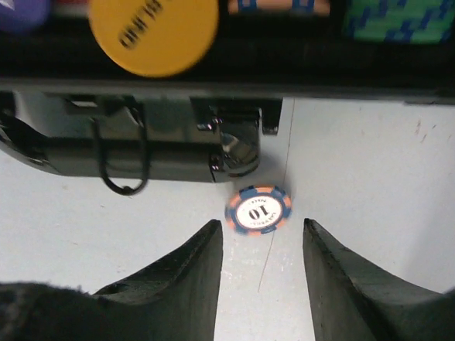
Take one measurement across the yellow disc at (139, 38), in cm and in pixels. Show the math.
Physical size ≈ 4.4 cm
Endpoints: (96, 38), (213, 38)
Size in the image = 213 − 96 = 117 px
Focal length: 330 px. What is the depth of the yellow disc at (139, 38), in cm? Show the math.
Depth = focal length × physical size / size in the image = 330 × 4.4 / 117 = 12.4 cm
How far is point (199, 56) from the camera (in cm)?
12.1
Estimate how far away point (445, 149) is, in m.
0.181
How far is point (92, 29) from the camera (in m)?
0.130
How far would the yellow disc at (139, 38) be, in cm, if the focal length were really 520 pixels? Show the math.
Depth = focal length × physical size / size in the image = 520 × 4.4 / 117 = 19.6 cm
